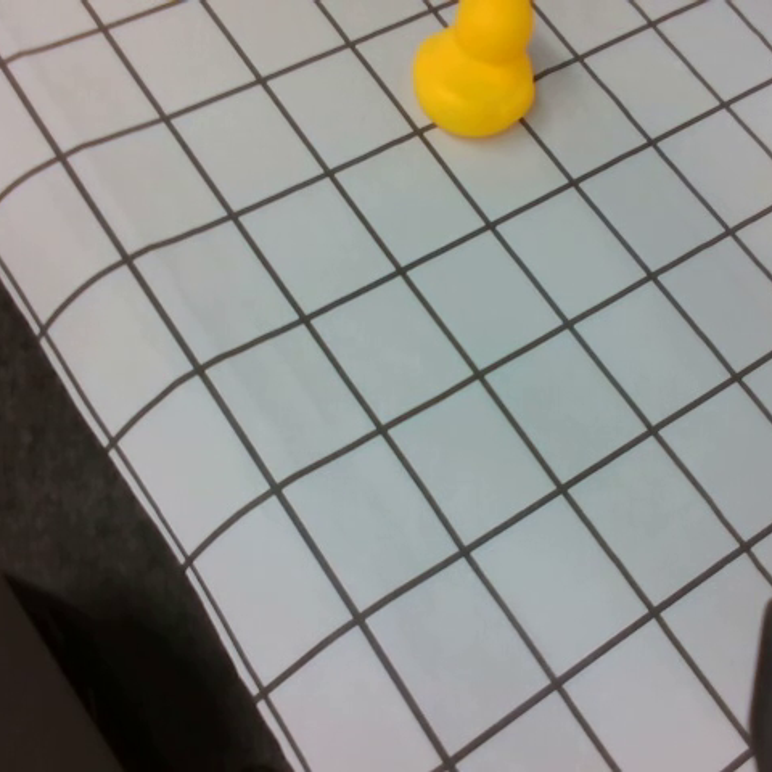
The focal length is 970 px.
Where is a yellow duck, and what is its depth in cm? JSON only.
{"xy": [472, 68], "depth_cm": 35.6}
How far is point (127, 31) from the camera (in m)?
0.371
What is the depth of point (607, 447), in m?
0.326
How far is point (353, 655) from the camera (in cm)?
28.8
